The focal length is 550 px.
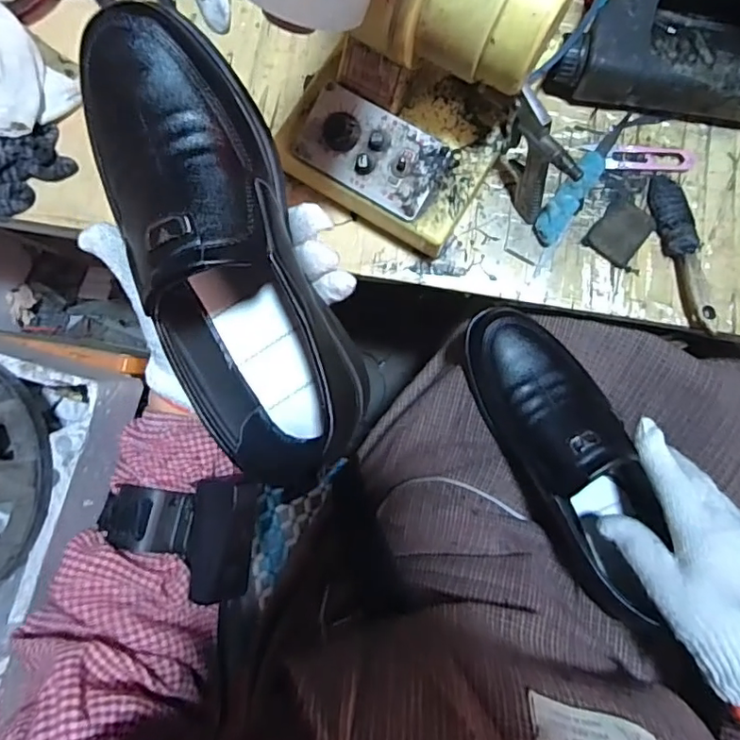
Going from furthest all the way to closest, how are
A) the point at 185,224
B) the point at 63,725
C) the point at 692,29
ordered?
the point at 692,29 → the point at 63,725 → the point at 185,224

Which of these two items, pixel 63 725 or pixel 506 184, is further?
pixel 506 184

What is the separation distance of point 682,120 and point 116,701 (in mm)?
607

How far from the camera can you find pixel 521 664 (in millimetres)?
309

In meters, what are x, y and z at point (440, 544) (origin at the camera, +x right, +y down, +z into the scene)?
(0.058, 0.135, 0.460)

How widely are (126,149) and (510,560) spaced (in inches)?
15.65

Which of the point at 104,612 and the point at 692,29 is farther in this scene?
the point at 692,29

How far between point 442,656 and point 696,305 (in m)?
0.35

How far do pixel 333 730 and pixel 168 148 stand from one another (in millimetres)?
267

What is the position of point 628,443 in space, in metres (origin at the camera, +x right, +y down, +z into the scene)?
(0.200, 0.053, 0.423)

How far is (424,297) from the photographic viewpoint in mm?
967

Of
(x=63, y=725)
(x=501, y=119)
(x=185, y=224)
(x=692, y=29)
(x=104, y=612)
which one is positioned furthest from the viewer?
(x=692, y=29)

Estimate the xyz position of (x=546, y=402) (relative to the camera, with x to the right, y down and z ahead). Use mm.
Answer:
(141, 22, 433)

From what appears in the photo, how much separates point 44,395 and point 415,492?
54.8 cm

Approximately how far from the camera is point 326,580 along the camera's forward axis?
0.46 meters

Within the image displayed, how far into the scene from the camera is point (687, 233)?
446 mm

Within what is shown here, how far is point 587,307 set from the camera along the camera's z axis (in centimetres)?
47.2

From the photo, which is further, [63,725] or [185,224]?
[63,725]

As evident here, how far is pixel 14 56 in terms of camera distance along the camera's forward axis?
0.48 meters

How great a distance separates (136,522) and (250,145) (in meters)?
0.23

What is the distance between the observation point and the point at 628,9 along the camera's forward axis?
1.353ft

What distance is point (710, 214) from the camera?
1.533 feet

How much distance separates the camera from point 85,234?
1.027ft
